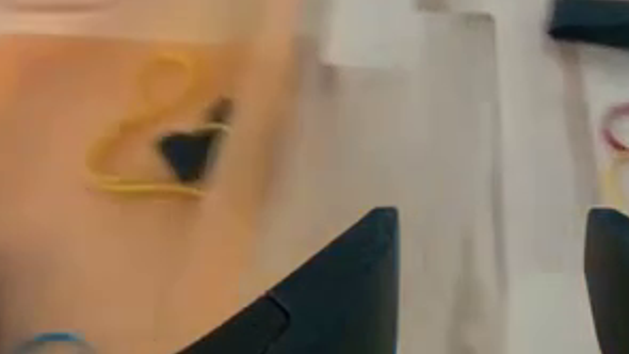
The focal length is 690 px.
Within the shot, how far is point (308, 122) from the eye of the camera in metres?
0.325

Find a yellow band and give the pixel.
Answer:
[139,122]

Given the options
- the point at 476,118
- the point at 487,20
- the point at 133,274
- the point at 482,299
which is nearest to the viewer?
the point at 482,299

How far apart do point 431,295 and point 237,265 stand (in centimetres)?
7.7

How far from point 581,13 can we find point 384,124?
119 mm

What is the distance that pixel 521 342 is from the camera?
0.824ft

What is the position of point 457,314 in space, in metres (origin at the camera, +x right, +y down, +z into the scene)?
(0.055, 0.052, 0.261)

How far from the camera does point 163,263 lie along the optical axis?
287mm

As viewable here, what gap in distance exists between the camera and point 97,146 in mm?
325

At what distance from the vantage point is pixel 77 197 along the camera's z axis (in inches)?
12.27

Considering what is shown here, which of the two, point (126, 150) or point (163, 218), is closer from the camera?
point (163, 218)

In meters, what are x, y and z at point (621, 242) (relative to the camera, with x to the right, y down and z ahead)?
(0.040, 0.009, 0.087)

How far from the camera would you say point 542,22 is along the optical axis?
0.351 meters

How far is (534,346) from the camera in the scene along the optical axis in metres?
0.249

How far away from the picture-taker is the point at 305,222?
0.961ft

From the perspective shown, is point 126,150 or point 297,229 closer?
point 297,229

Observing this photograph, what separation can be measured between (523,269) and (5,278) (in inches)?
7.90

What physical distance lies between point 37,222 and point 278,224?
9.8 cm
